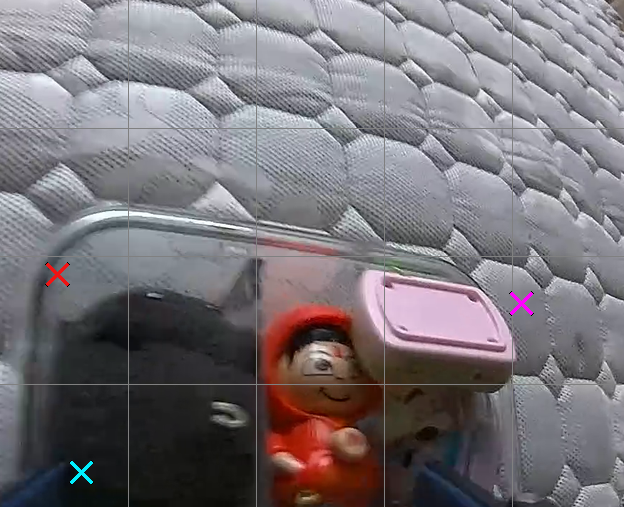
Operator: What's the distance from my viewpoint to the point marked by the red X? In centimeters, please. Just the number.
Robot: 19.1
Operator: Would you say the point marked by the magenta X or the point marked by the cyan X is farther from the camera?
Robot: point marked by the magenta X
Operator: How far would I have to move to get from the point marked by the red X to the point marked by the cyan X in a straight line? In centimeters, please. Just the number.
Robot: 10.1
